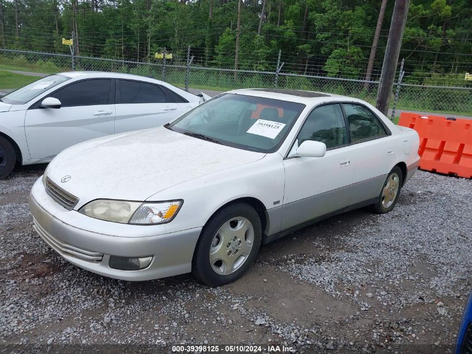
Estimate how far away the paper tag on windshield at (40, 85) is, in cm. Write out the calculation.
Edges: (30, 89), (53, 82)
Real size ≈ 35.2 cm
Size in the image = √((53 - 30)² + (89 - 82)²) = 24 px
Focal length ≈ 380 px
Distance from the camera = focal length × real size / size in the image = 380 × 35.2 / 24 = 557.3 cm
